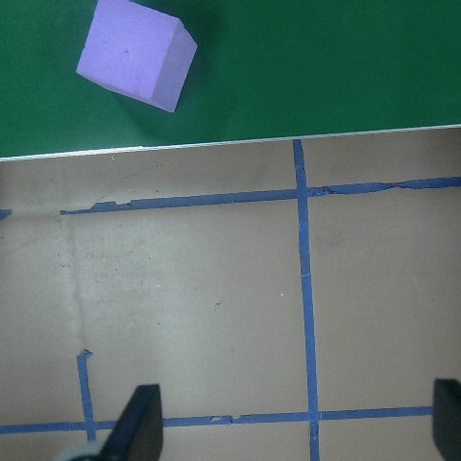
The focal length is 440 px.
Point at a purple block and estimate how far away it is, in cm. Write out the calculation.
Pixel: (135, 66)
Endpoints: (88, 34), (189, 70)
Size in pixels = √((189 − 88)² + (70 − 34)²) = 107 px
Actual size ≈ 7.7 cm
Depth = focal length × actual size ÷ size in pixels = 440 × 7.7 ÷ 107 = 31.7 cm
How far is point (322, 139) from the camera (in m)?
0.444
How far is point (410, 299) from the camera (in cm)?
46.1
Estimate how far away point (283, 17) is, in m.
0.362
